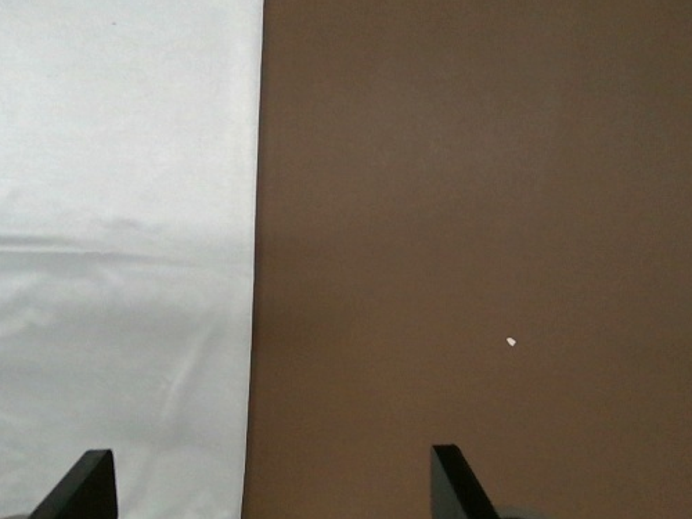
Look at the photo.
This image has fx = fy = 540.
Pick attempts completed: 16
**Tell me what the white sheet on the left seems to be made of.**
It seems to be made of fabric.

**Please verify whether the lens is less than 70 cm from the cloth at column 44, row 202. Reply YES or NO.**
YES

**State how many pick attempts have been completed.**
16 pick attempts have been completed.

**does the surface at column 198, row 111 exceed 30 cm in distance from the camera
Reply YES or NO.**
YES

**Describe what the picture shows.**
A wrinkled white sheet of material lies along the left side of a plain brown surface with a tiny white speck on it, and two dark gripper fingers poke in at the bottom edge.

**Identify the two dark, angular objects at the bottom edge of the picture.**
They are the fingers of the gripper.

